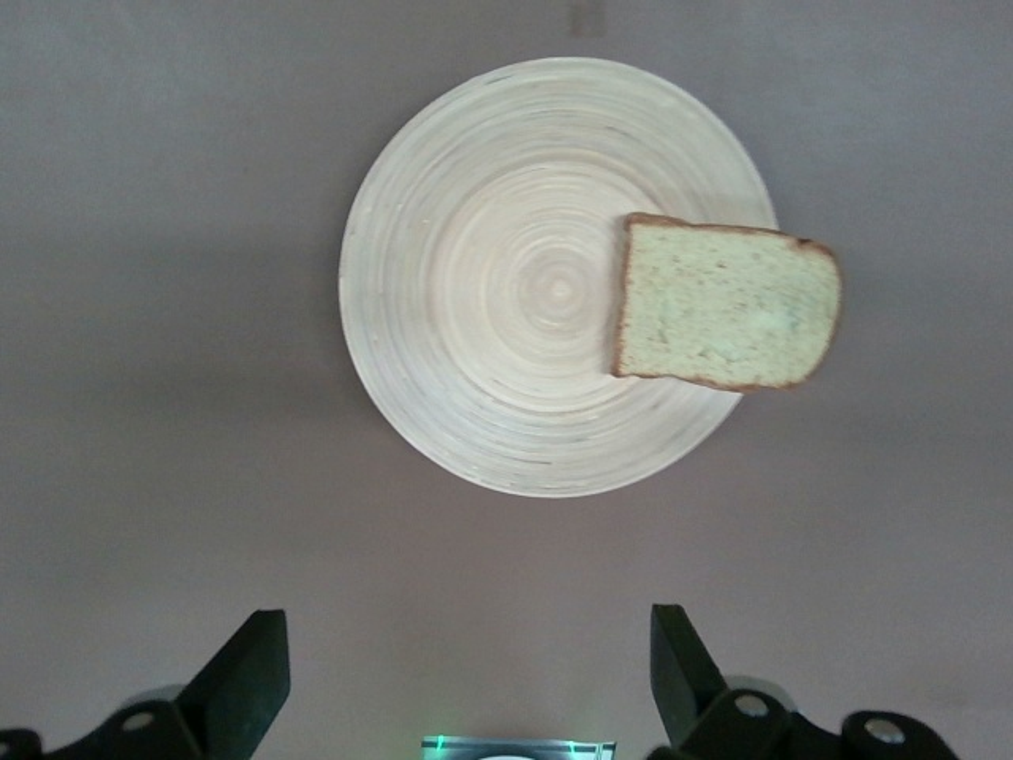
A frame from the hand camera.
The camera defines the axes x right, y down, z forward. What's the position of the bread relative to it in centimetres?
(14.4, -5.6, 41.5)
